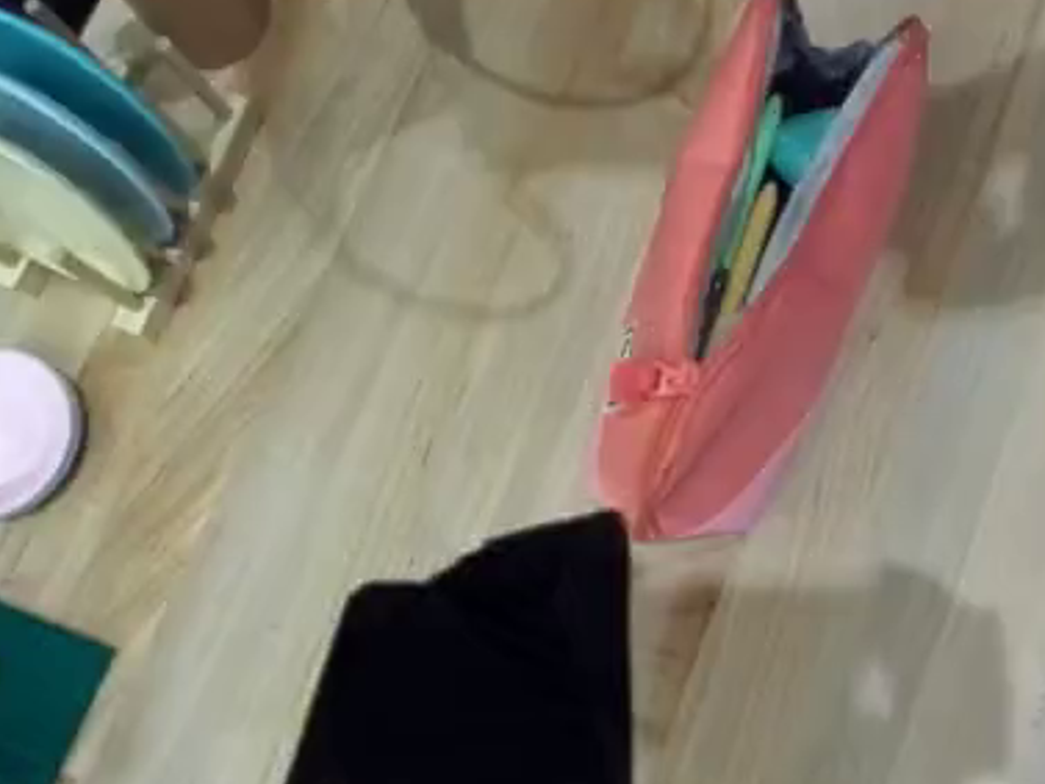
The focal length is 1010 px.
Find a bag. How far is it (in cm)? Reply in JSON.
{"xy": [722, 372], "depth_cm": 35.9}
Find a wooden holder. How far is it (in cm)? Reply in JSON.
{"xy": [26, 275], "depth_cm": 47.7}
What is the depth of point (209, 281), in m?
0.48
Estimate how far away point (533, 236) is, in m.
0.47
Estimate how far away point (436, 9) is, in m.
0.50
